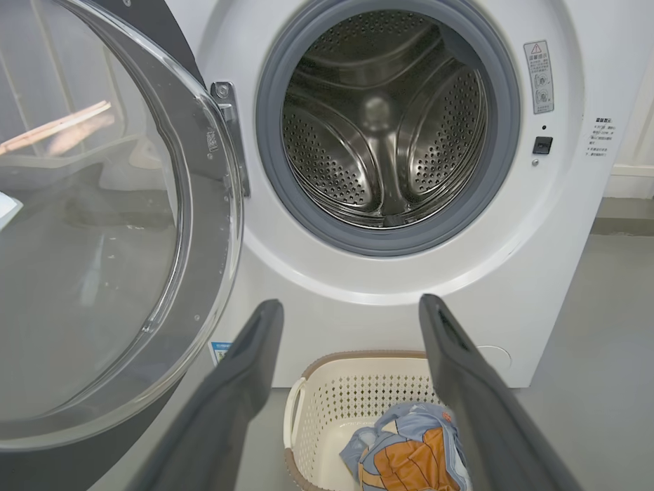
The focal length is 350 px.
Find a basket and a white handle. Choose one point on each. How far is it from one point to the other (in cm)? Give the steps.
Basket: at (356, 383), depth ~ 56.1 cm
White handle: at (297, 390), depth ~ 46.8 cm
Offset in the image plane ~ 8.4 cm
Depth offset = 56.1 - 46.8 = 9.3 cm
Distance = sqrt(offset in the image plane**2 + depth offset**2) = sqrt(8.4**2 + 9.3**2) = 12.5 cm
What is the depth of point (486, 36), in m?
0.37
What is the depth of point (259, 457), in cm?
52.7
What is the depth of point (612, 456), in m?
0.53
